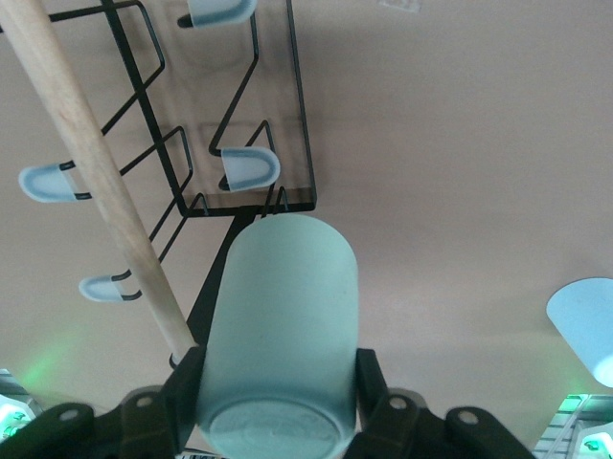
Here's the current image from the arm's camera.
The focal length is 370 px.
What's the straight distance from the point at (447, 158) over to the point at (571, 52)? Answer in m. A rough figure will do. Tell me briefly. ~0.11 m
The point at (74, 163) and the point at (549, 239): how much farther off is the second one? Answer in m. A rough figure will do. Tell me briefly. by 0.20 m
In this picture, how far from the camera is the point at (214, 389)? Answer in m. A rough figure will do. Answer in a sentence. I'd say 0.12 m.
Which object lies further away from the lens, the point at (521, 278) or the point at (438, 186)? Tell me briefly. Farther: the point at (521, 278)
Are the camera and the point at (571, 52) less than 0.4 m apart? (Y/N) Y
Give me the range from the camera to the point at (447, 158). Answer in m. A rough figure will do. Answer in a sentence. I'd say 0.31 m.
Please estimate how far the point at (521, 278) lies from the point at (214, 389). Answer in m. A rough figure will do. Tell me briefly. About 0.36 m.
